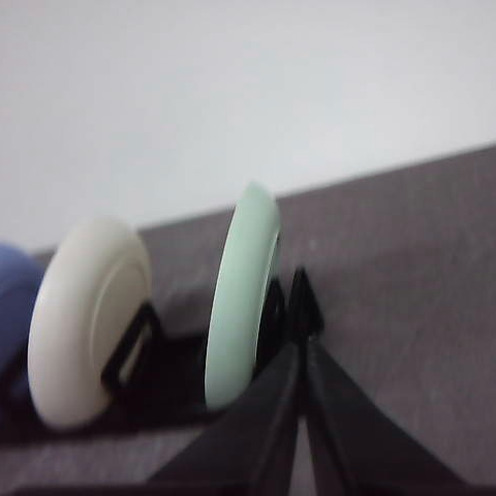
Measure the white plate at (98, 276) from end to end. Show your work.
Physical span ≈ 17.7 cm
Edge pixels: (45, 421), (121, 223)
Span in the image = √((121 − 45)² + (421 − 223)²) = 212 px
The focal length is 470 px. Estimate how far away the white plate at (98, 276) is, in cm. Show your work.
Depth = focal length × physical span ÷ span in the image = 470 × 17.7 ÷ 212 = 39.2 cm
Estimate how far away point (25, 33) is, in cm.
70.4
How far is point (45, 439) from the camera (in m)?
0.46
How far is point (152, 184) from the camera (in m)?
0.82
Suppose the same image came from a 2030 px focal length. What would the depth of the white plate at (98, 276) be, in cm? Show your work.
Depth = focal length × physical span ÷ span in the image = 2030 × 17.7 ÷ 212 = 169.5 cm
